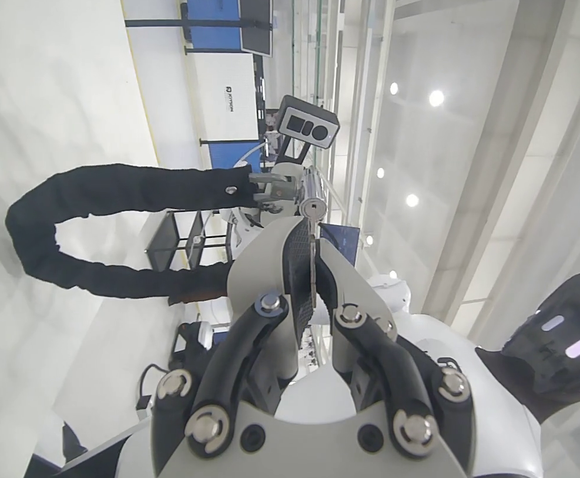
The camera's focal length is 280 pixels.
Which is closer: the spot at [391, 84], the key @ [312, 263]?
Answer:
key @ [312, 263]
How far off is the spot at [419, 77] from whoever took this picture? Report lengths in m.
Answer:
3.94
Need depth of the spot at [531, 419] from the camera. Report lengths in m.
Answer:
0.34
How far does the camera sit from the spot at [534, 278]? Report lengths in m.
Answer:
3.40
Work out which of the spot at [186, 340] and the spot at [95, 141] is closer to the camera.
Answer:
spot at [95, 141]
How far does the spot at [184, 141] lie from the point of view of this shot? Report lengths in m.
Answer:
3.67
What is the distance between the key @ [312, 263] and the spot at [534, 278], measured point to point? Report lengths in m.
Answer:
4.63
